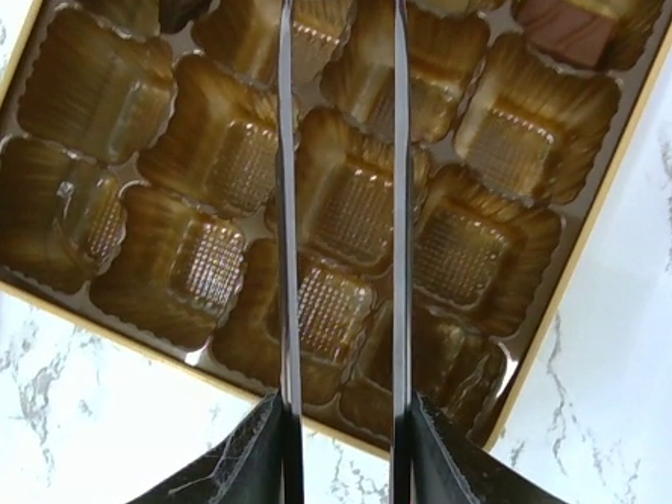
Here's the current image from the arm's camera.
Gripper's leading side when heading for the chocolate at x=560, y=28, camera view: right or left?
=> right
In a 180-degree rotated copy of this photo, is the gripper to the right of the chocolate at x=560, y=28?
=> yes
